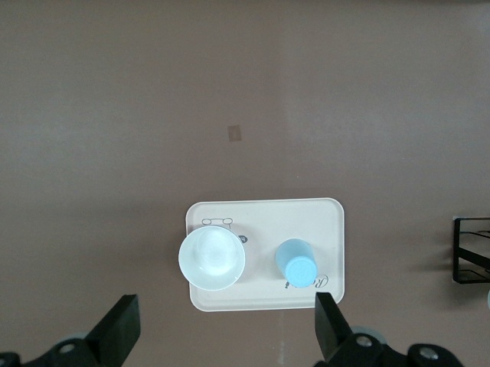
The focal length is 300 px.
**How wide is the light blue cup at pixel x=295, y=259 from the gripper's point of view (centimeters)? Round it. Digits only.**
6

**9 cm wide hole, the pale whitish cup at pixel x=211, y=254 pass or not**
nope

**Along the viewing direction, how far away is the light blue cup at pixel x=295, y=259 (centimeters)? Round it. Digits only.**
51

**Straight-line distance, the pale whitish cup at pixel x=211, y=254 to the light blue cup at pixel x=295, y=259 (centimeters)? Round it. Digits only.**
16

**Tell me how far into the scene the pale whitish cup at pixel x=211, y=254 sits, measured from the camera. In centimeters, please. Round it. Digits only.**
57

